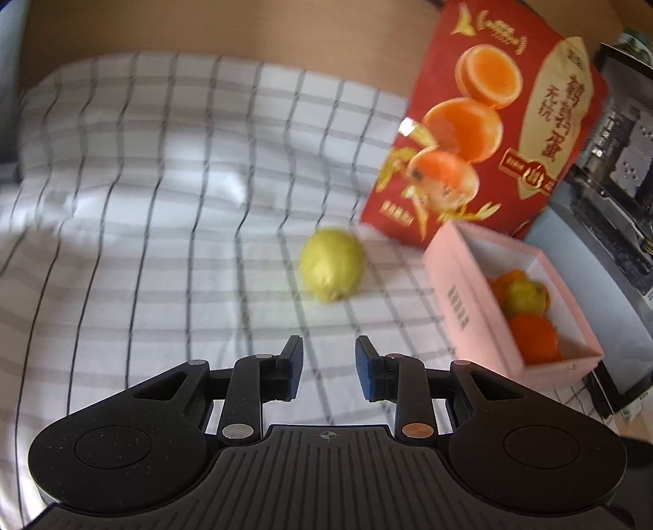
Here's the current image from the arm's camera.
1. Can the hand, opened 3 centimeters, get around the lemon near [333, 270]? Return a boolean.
False
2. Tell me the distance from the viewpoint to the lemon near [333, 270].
About 25.3 centimeters.
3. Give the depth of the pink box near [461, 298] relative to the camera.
Close to 28.8 centimeters.
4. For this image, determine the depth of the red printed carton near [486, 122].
27.2 centimeters or so.
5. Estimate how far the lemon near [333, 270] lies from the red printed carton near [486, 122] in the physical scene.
~23.2 centimeters
